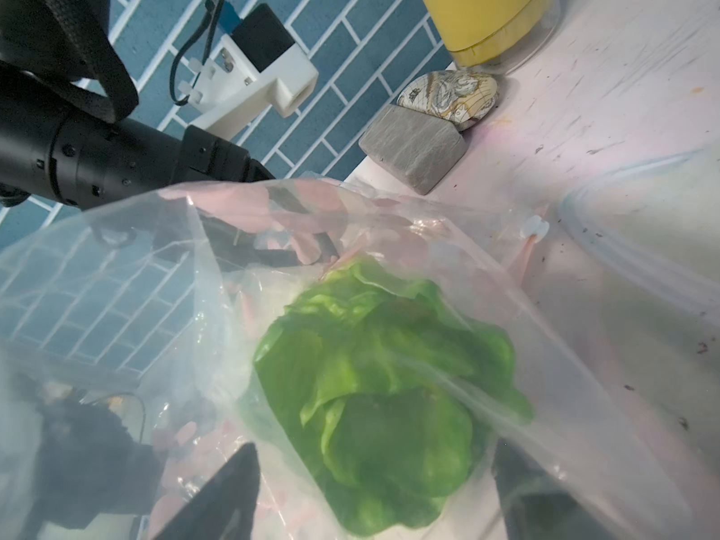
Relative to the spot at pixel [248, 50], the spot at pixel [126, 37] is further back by twenty centimetres.
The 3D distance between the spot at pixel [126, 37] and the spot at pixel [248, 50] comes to thirty-two centimetres.
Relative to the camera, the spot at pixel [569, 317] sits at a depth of seventeen centimetres.
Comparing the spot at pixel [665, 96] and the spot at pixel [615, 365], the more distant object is the spot at pixel [665, 96].
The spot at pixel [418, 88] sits thirty-eight centimetres from the camera.
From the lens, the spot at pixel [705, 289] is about fourteen centimetres away.
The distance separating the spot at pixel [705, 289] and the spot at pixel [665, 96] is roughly fourteen centimetres.
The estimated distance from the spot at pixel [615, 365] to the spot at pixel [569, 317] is three centimetres.
